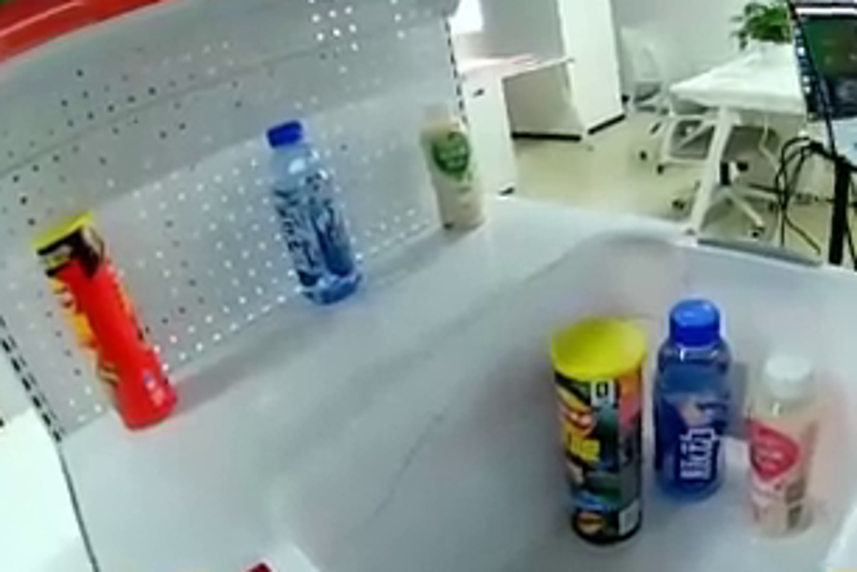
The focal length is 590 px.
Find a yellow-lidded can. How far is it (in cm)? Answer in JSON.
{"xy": [600, 430], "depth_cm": 42.8}
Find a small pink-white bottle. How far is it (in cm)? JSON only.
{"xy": [782, 444], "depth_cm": 41.9}
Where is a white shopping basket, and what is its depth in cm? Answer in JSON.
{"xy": [441, 464], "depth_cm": 42.4}
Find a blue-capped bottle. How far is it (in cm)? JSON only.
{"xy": [693, 402], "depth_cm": 45.4}
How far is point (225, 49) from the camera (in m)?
0.568
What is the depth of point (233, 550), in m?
0.349
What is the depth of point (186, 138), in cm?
56.3
